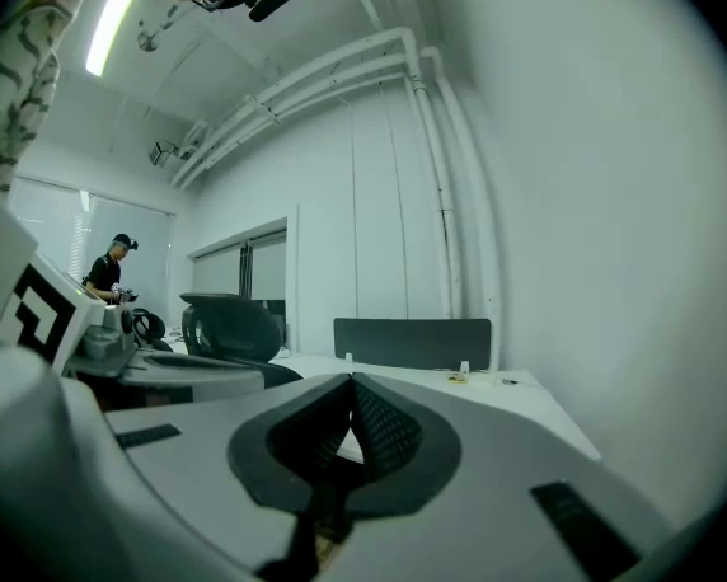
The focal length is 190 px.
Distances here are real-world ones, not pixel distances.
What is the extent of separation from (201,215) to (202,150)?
949mm

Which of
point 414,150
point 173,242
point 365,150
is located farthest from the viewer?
point 173,242

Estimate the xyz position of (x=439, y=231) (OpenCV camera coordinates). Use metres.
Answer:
(0.377, -0.291, 0.912)

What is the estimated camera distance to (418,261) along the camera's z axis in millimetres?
1026

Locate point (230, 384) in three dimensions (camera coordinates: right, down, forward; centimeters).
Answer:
(-7.8, 5.6, 9.5)

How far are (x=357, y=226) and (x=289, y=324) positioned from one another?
82.4cm

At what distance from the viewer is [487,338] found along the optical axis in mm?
774

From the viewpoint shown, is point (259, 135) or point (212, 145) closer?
point (212, 145)

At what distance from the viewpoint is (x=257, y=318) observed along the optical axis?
0.389m

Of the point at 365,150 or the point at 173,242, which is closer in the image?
the point at 365,150

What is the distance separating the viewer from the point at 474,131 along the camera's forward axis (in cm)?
89.7

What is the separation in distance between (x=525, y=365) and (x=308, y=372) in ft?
3.602

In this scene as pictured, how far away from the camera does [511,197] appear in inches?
33.18

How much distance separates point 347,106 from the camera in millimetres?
1238

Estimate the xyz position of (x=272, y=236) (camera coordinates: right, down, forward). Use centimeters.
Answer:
(-84.7, -50.5, 166.8)

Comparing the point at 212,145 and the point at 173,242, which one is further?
the point at 173,242

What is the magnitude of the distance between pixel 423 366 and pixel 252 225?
5.767ft

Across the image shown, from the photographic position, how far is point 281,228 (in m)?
1.560

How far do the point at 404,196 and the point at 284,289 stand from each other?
3.921 ft

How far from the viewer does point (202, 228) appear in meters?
2.029

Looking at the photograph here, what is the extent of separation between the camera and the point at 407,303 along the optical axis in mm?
1047

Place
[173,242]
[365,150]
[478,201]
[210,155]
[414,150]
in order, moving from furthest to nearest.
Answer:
[173,242] > [210,155] > [365,150] > [414,150] > [478,201]

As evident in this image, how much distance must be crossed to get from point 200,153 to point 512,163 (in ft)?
9.436
